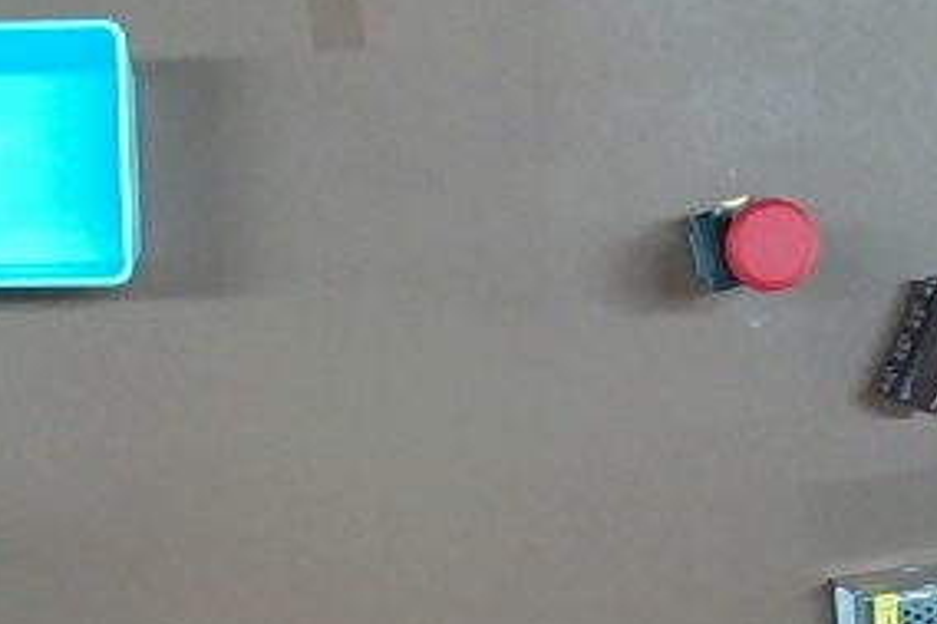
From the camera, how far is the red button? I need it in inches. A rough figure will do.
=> 21 in
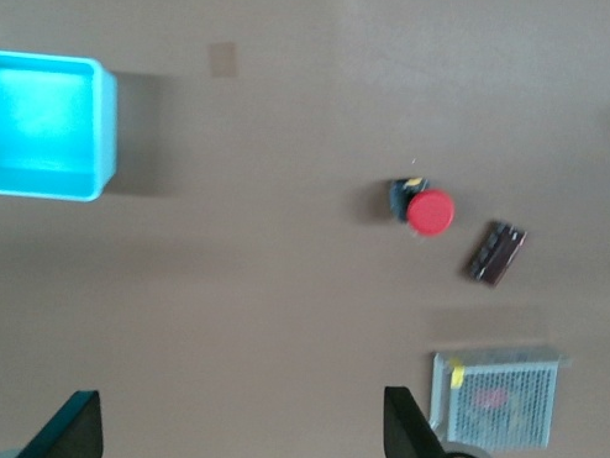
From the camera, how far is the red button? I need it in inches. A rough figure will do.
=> 15 in
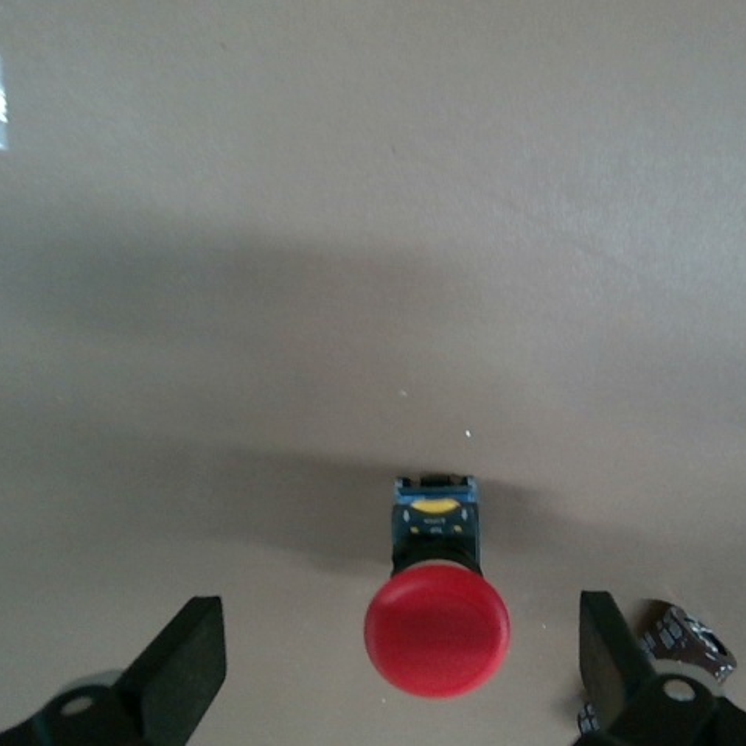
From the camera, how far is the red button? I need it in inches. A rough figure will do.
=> 6 in
